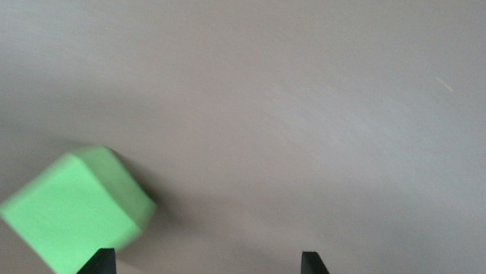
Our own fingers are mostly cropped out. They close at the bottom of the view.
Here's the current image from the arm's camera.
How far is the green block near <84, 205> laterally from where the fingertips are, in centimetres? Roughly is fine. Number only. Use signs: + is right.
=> -8
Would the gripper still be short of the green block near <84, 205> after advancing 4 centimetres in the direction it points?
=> no
